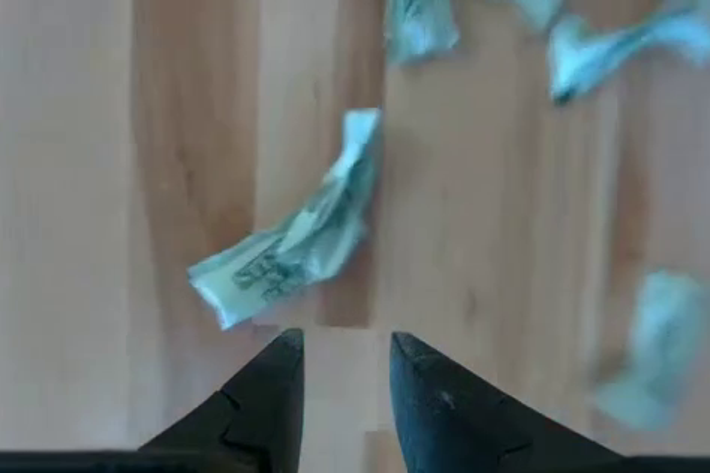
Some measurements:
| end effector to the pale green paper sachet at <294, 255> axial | 6.4 cm |
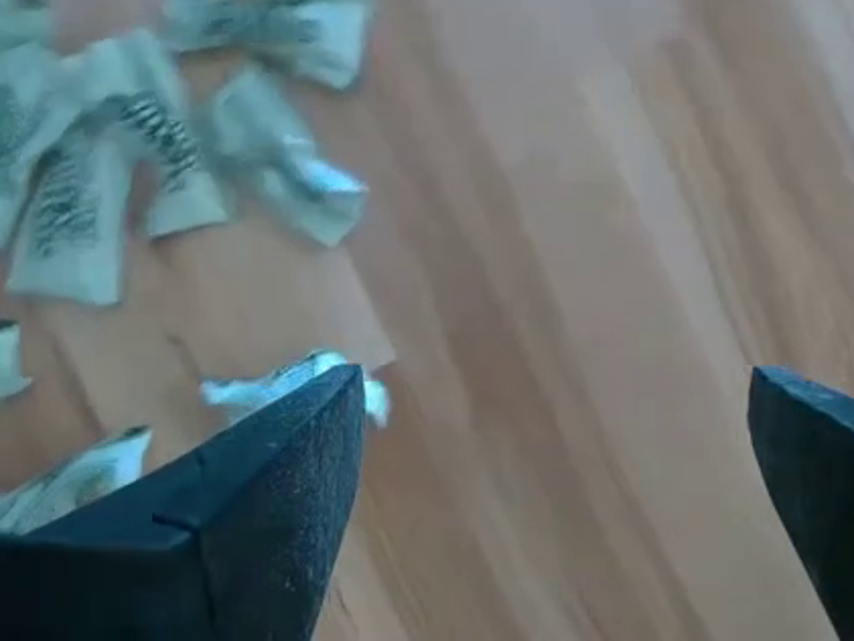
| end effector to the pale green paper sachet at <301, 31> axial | 11.4 cm |
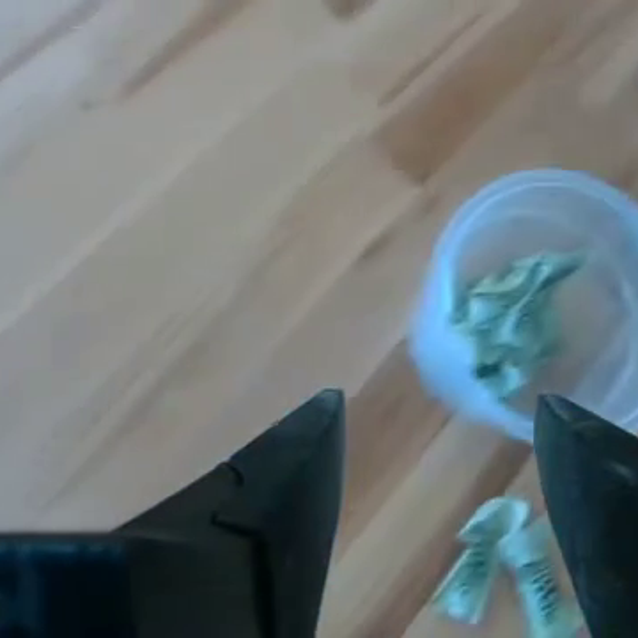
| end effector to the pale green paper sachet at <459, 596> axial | 10.6 cm |
